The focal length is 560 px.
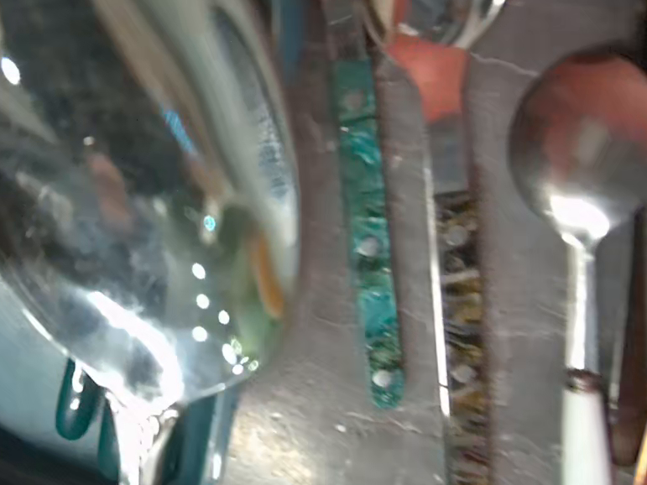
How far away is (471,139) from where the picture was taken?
0.213m

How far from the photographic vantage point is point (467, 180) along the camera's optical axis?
0.687 ft

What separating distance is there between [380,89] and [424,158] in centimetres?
2.7

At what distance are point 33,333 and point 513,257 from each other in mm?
184

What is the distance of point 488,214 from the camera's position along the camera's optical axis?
0.717 feet

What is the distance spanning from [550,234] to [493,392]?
0.181ft

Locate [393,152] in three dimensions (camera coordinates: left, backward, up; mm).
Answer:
(-21, -213, 29)

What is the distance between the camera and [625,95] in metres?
0.198

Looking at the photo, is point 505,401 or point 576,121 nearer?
point 576,121

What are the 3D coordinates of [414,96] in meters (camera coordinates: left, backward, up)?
(-0.027, -0.210, 0.045)

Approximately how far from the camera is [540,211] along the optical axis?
8.16 inches

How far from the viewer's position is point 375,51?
8.12 inches

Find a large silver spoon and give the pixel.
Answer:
[86,94]

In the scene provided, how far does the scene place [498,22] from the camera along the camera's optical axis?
8.12 inches

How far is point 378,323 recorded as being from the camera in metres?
0.218

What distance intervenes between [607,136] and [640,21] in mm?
35

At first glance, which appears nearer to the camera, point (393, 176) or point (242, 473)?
point (393, 176)
